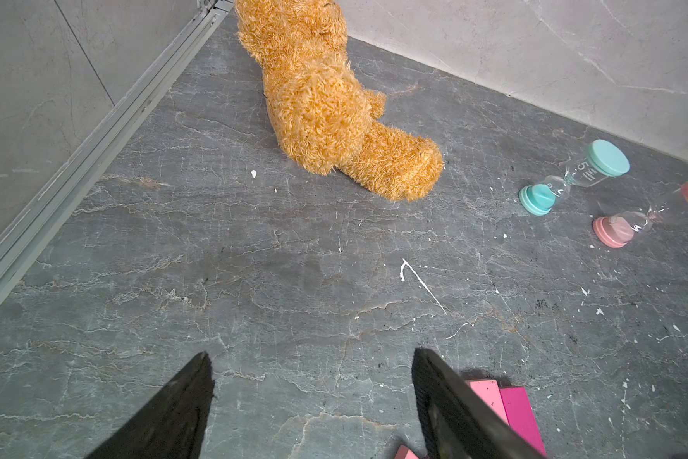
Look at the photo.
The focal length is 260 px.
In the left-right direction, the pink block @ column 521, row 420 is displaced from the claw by 18.6 cm to the right.
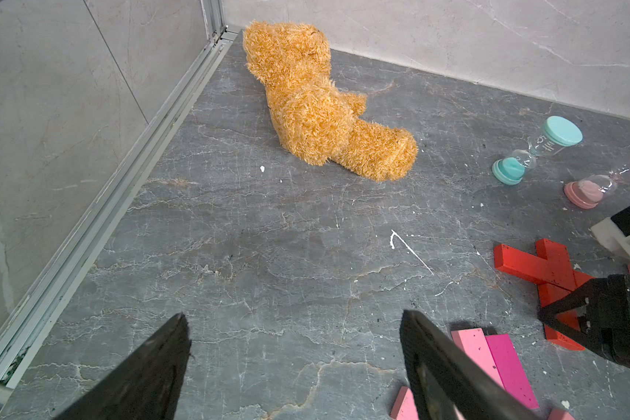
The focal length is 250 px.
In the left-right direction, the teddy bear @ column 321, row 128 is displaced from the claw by 2.2 cm to the right.
